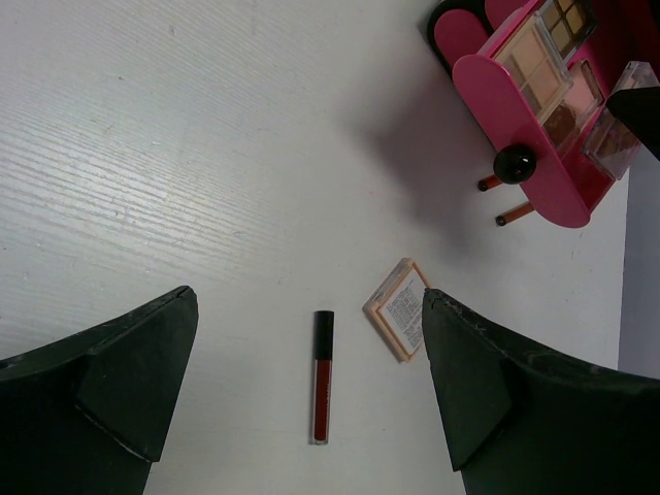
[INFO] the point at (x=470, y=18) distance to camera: 0.380 m
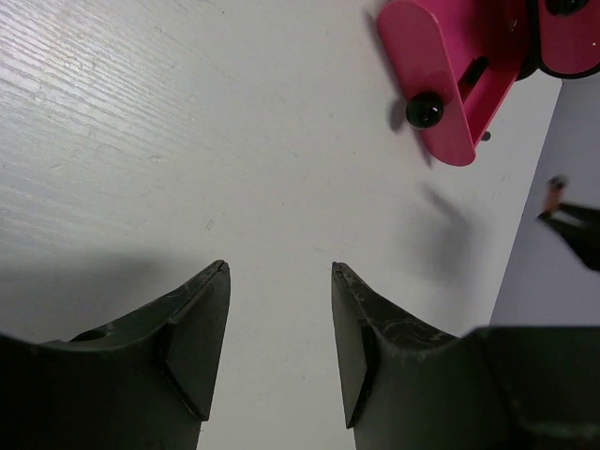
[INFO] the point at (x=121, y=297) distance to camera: 0.187 m
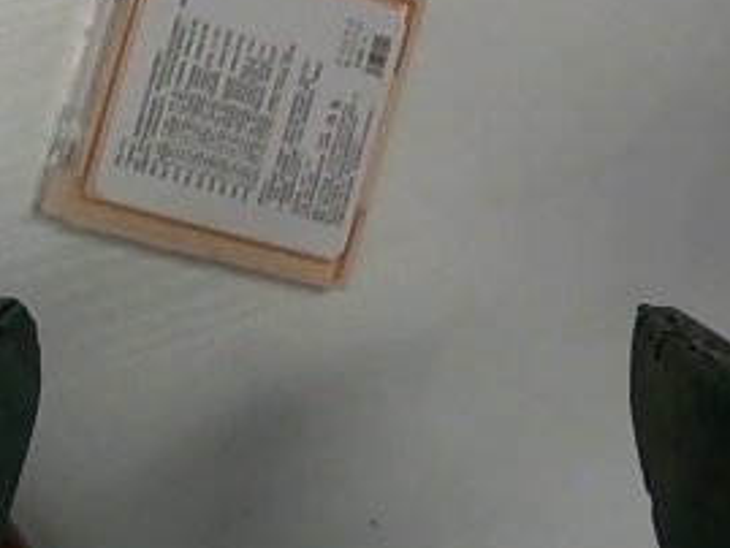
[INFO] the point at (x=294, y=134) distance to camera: 0.244 m
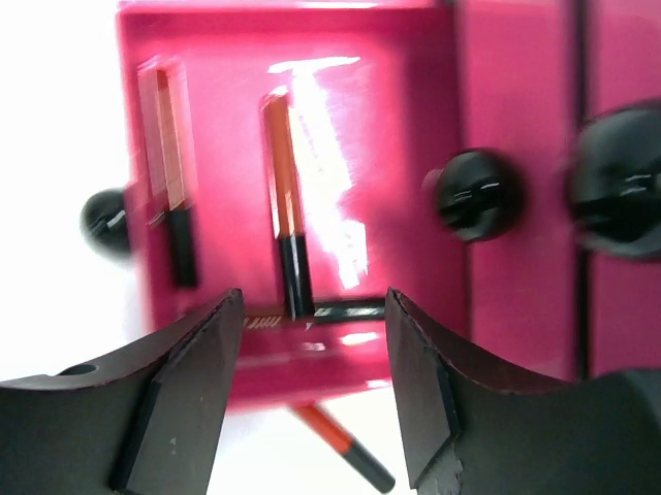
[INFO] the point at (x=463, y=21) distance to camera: 0.146 m
